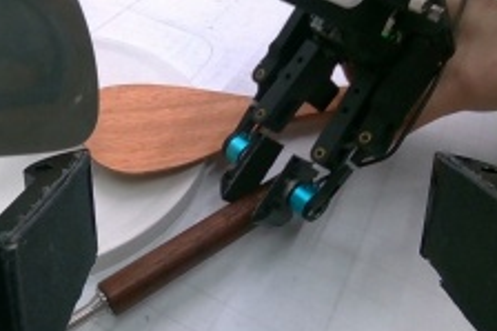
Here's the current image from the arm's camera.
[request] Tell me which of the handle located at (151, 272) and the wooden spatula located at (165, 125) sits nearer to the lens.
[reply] The handle.
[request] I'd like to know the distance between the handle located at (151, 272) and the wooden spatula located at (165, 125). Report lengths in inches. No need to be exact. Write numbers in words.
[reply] Four inches.
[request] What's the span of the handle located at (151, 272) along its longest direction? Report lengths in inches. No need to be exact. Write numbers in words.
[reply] Three inches.
